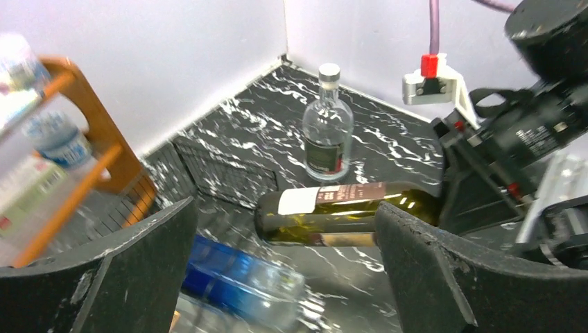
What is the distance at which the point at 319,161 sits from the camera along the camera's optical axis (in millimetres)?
574

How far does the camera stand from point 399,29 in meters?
0.67

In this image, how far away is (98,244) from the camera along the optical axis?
0.09 metres

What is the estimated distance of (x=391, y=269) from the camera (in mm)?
125

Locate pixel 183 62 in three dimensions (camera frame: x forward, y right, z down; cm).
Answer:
(70.8, -25.0, -25.5)

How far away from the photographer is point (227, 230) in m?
0.56

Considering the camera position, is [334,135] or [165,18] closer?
[334,135]

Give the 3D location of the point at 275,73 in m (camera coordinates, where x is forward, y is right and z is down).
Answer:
(0.899, -0.039, -0.288)

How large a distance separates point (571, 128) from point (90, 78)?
0.71m

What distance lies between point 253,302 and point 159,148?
1.542ft

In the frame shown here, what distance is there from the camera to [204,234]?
0.56 metres

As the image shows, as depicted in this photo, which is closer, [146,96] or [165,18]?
[165,18]

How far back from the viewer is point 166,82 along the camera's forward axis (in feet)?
2.29

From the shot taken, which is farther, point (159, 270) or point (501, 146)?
point (501, 146)

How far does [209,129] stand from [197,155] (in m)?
0.09

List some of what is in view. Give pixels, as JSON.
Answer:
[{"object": "clear glass bottle", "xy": [326, 135]}]

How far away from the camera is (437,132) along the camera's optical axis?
1.036ft

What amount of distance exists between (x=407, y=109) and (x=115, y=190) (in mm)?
703
